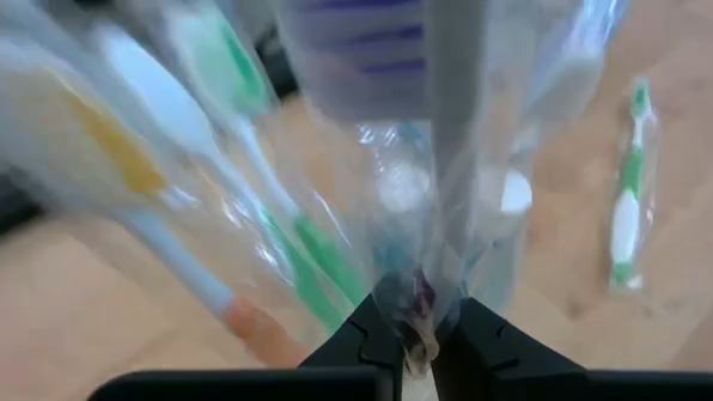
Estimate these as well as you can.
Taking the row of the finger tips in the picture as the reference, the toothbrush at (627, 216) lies above it.
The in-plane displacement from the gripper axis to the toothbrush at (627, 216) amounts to 15 centimeters to the right and 3 centimeters down.
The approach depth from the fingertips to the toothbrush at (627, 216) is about 13 centimeters.
